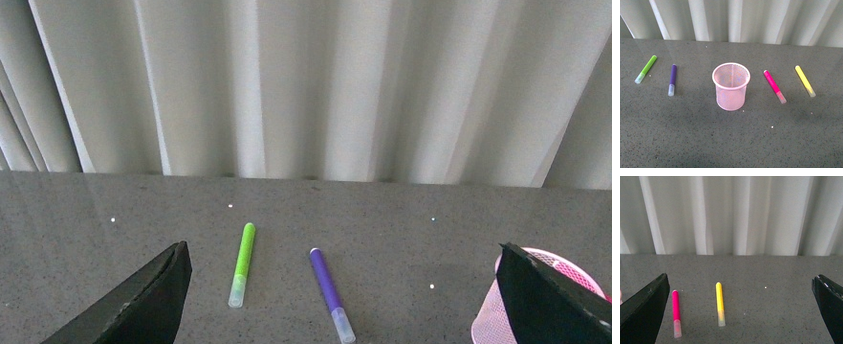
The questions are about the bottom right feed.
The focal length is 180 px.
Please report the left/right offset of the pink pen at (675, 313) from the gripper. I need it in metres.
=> left by 0.123 m
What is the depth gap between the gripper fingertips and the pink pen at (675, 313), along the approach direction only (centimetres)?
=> 19.9 cm
